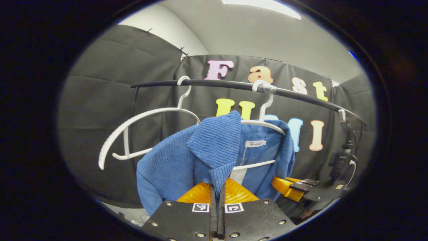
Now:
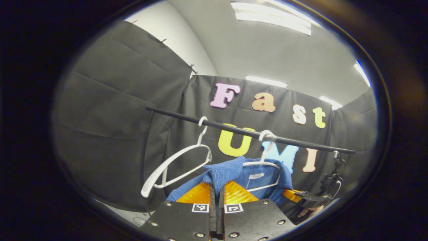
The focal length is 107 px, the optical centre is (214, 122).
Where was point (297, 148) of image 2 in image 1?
[301, 121]
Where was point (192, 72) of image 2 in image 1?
[183, 54]
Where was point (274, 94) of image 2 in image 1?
[271, 68]
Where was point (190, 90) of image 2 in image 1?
[182, 71]
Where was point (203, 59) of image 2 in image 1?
[193, 42]
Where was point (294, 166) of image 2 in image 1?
[300, 142]
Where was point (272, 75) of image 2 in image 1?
[267, 54]
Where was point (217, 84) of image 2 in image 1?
[209, 61]
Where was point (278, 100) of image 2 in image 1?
[275, 73]
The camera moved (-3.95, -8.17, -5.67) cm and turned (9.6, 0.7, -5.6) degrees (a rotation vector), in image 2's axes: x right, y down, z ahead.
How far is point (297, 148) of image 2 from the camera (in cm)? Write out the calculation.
Match in image 1: (301, 121)
Lens distortion: too large to triangulate
Depth by eye: about 73.9 cm
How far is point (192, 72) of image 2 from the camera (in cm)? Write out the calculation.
Match in image 1: (183, 54)
Lens distortion: too large to triangulate
Depth by eye: about 135.8 cm
